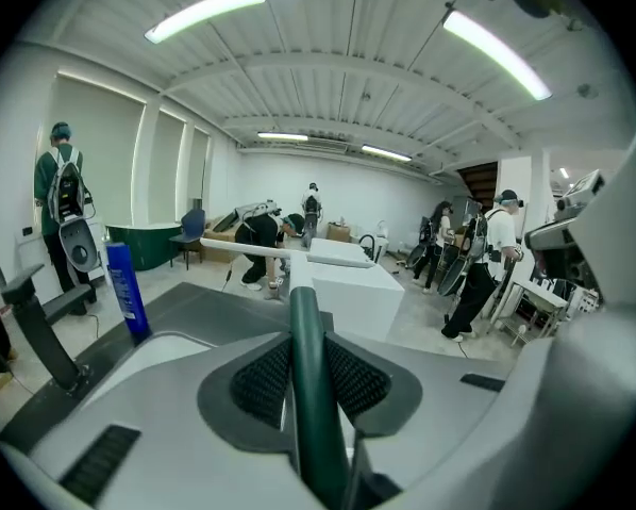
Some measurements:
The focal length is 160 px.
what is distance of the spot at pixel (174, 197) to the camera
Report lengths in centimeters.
252.3 centimeters
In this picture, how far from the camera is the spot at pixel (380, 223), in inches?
187.6 inches
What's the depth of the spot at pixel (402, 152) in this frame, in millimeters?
3400 millimeters
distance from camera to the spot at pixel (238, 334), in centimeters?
31.4 centimeters
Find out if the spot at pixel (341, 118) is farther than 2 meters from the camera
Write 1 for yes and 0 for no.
1
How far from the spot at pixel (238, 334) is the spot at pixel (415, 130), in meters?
4.078 meters
